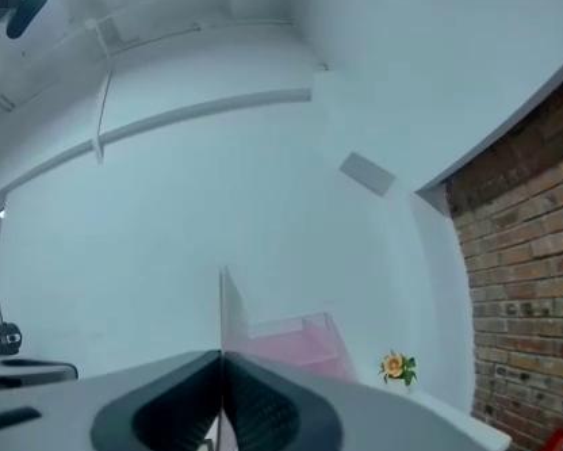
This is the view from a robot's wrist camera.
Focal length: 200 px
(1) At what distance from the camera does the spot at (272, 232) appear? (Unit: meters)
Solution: Estimated at 0.835m.
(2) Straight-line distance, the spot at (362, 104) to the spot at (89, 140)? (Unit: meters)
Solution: I get 1.450m.
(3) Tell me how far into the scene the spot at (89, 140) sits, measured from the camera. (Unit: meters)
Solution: Around 0.833m.
